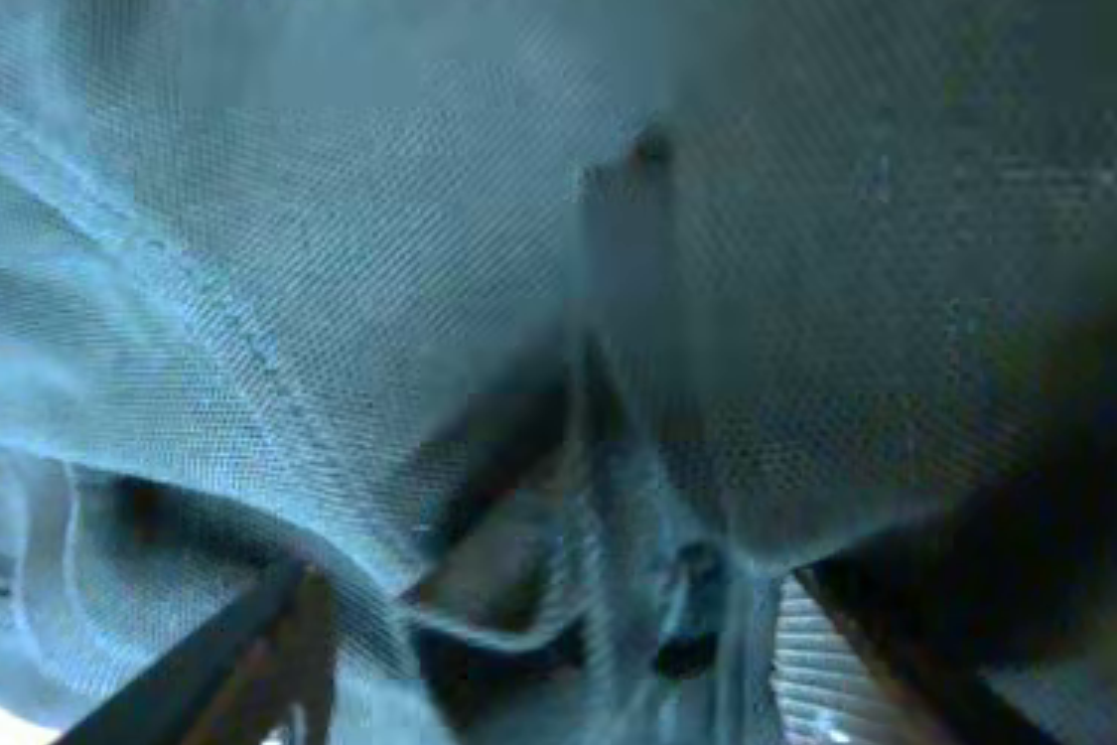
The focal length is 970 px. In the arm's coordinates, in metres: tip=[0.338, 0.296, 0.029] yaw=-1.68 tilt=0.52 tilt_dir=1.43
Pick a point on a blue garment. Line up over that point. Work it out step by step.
Blue garment: pixel (355, 144)
Where the gripper would land: (556, 608)
Gap right in the image ≈ -0.032 m
Gap up in the image ≈ 0.040 m
Image right, in the arm's axes = (cos(yaw), sin(yaw)) = (cos(-1.68), sin(-1.68)) = (-0.109, -0.994)
Image up, in the arm's axes = (-sin(yaw), cos(yaw)) = (0.994, -0.109)
Move = gap right × image right + gap up × image up = -0.032 × (-0.109, -0.994) + 0.040 × (0.994, -0.109) = (0.043, 0.027) m
New position = tip + move = (0.338, 0.296) + (0.043, 0.027) = (0.381, 0.323) m
Distance to move = √(0.043² + 0.027²) = 0.051 m
Already lined up (within 0.02 m)? 0.051 ≥ 0.02, so no
